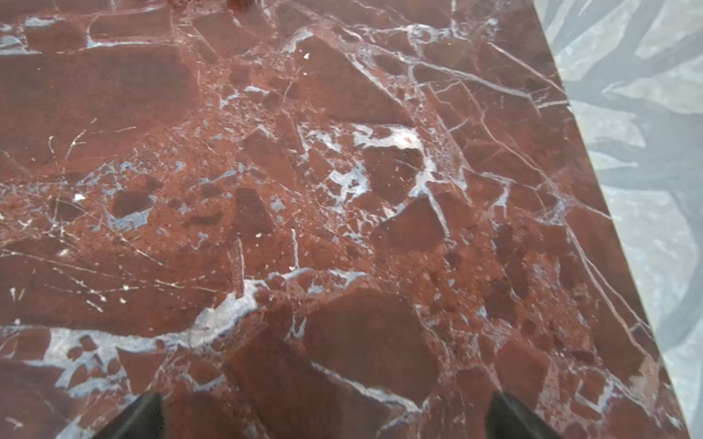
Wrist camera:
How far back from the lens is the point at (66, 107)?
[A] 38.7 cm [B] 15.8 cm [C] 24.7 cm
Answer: B
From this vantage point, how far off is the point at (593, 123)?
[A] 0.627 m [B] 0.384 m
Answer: B
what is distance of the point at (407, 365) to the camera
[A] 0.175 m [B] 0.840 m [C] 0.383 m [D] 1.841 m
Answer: A
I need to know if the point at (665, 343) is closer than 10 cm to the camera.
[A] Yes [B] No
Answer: B
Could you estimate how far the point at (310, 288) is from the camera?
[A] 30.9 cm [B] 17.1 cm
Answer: B
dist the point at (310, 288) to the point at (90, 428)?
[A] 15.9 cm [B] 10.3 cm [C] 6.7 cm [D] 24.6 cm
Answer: B
